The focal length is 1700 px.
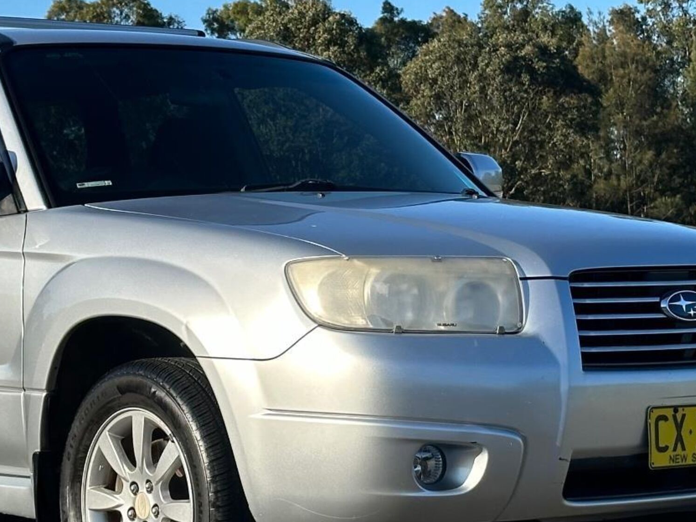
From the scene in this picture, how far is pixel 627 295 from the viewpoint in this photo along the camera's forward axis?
182 inches

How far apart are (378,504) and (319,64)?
2.64 meters

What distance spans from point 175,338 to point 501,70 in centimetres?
5086

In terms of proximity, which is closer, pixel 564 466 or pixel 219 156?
pixel 564 466

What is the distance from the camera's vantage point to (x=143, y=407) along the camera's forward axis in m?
4.69

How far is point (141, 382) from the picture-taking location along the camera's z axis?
15.4 ft

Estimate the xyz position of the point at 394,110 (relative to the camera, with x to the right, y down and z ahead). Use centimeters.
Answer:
(18, -58, 661)

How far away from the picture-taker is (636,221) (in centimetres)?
521

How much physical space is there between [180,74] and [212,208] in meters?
1.01

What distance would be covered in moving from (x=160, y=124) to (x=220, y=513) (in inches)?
65.0

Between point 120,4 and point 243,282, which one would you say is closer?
point 243,282

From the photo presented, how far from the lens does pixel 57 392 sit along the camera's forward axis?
506 cm

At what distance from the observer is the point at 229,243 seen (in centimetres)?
458

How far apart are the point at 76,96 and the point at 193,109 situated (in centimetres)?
40

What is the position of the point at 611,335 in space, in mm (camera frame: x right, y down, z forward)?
(690, 196, 4522)

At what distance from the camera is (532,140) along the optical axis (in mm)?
56517

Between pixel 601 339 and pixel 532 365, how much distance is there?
260mm

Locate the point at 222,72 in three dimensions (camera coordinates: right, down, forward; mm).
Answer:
(-441, -660, 6006)

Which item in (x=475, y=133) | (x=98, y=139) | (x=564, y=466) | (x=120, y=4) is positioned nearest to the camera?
(x=564, y=466)

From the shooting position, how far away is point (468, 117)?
55.7 m

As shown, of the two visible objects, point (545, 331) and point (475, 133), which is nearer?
point (545, 331)

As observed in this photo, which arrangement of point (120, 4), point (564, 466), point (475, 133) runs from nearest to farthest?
point (564, 466)
point (475, 133)
point (120, 4)

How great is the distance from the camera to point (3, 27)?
19.5ft
